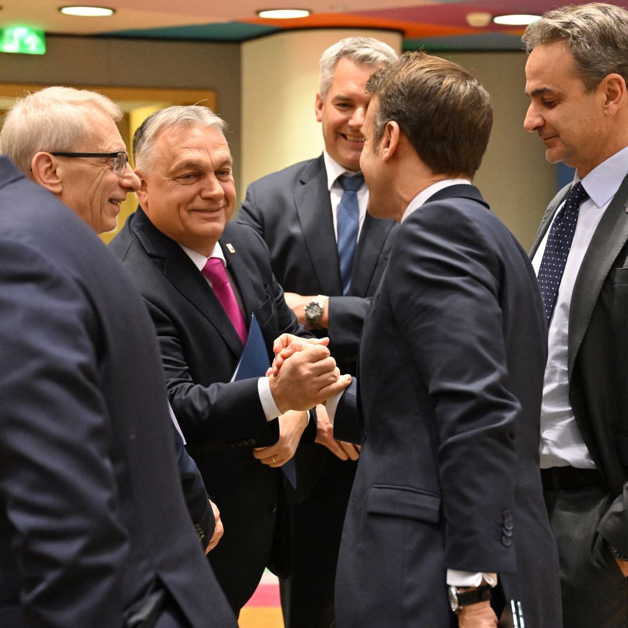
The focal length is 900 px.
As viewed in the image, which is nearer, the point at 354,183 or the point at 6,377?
the point at 6,377

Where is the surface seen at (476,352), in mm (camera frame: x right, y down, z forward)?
(298, 70, 1653)

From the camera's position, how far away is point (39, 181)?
77.1 inches

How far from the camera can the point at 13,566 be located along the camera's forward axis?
116 centimetres

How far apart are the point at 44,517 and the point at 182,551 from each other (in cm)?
29

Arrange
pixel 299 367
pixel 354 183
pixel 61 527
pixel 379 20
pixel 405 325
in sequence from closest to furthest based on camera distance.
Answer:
pixel 61 527 < pixel 405 325 < pixel 299 367 < pixel 354 183 < pixel 379 20

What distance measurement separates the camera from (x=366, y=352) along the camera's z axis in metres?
1.83

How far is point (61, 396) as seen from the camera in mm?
1094

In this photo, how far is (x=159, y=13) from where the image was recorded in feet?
22.2

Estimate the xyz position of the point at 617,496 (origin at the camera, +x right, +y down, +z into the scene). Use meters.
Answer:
(0.77, 0.46, 2.28)

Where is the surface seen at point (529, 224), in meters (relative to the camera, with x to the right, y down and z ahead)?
(2.01, -0.83, 8.40)

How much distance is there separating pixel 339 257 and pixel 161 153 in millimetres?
869

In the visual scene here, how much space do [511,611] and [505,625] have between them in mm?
33

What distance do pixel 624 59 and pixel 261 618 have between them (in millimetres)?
2847

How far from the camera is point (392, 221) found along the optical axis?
3.06 meters

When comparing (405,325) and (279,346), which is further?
(279,346)

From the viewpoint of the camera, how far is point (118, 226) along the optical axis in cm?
834

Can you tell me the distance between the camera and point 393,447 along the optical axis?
1.78 metres

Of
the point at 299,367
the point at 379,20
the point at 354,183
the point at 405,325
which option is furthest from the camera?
the point at 379,20

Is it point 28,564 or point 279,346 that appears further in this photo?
point 279,346

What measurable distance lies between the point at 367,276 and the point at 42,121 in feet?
4.54

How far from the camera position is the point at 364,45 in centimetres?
324

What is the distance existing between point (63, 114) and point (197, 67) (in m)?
6.19
